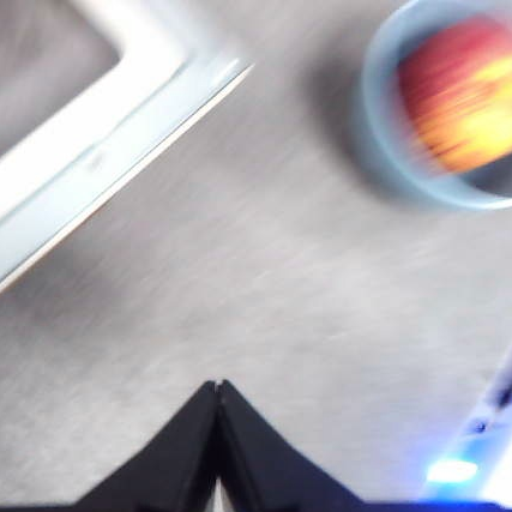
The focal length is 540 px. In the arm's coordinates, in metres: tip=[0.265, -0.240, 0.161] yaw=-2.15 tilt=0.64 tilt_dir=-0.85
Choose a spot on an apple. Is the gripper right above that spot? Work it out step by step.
Apple: at (474, 91)
Going straight down, the gripper lands at: (158, 426)
Error right in the picture ≈ 0.142 m
Error up in the picture ≈ 0.155 m
Picture right, in the arm's axes = (cos(yaw), sin(yaw)) = (cos(-2.15), sin(-2.15)) = (-0.547, -0.837)
Picture up, in the arm's axes = (-sin(yaw), cos(yaw)) = (0.837, -0.547)
Move = error right × picture right + error up × picture up = 0.142 × (-0.547, -0.837) + 0.155 × (0.837, -0.547) = (0.052, -0.204) m
New position = tip + move = (0.265, -0.240) + (0.052, -0.204) = (0.317, -0.444) m
Distance to move = √(0.052² + (-0.204)²) = 0.211 m
Lined up (within 0.02 m)? 0.211 ≥ 0.02, so no
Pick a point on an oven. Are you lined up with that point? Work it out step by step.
Oven: at (41, 229)
Going straight down, the gripper lands at: (158, 426)
Error right in the picture ≈ -0.056 m
Error up in the picture ≈ 0.082 m
Picture right, in the arm's axes = (cos(yaw), sin(yaw)) = (cos(-2.15), sin(-2.15)) = (-0.547, -0.837)
Picture up, in the arm's axes = (-sin(yaw), cos(yaw)) = (0.837, -0.547)
Move = error right × picture right + error up × picture up = -0.056 × (-0.547, -0.837) + 0.082 × (0.837, -0.547) = (0.099, 0.002) m
New position = tip + move = (0.265, -0.240) + (0.099, 0.002) = (0.364, -0.238) m
Distance to move = √(0.099² + 0.002²) = 0.099 m
Lined up (within 0.02 m)? 0.099 ≥ 0.02, so no
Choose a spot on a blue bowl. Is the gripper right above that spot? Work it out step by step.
Blue bowl: at (387, 144)
Going straight down, the gripper lands at: (158, 426)
Error right in the picture ≈ 0.112 m
Error up in the picture ≈ 0.141 m
Picture right, in the arm's axes = (cos(yaw), sin(yaw)) = (cos(-2.15), sin(-2.15)) = (-0.547, -0.837)
Picture up, in the arm's axes = (-sin(yaw), cos(yaw)) = (0.837, -0.547)
Move = error right × picture right + error up × picture up = 0.112 × (-0.547, -0.837) + 0.141 × (0.837, -0.547) = (0.057, -0.171) m
New position = tip + move = (0.265, -0.240) + (0.057, -0.171) = (0.322, -0.411) m
Distance to move = √(0.057² + (-0.171)²) = 0.180 m
Lined up (within 0.02 m)? 0.180 ≥ 0.02, so no
